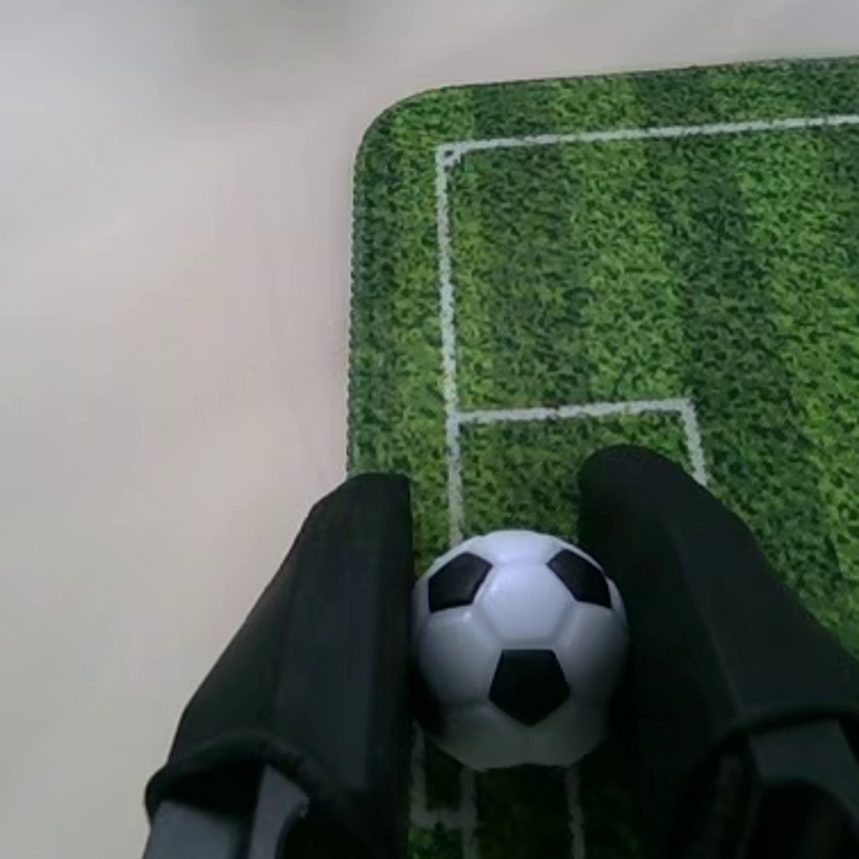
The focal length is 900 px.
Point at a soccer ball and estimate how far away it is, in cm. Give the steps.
Position in the image: (520, 641)
Opposite edges: (514, 529), (527, 763)
Size in the image = √((527 - 514)² + (763 - 529)²) = 234 px
Real size ≈ 2.0 cm
Distance from the camera = focal length × real size / size in the image = 900 × 2.0 / 234 = 7.7 cm
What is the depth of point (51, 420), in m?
0.12
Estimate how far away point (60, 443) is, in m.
0.11
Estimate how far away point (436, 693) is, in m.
0.08
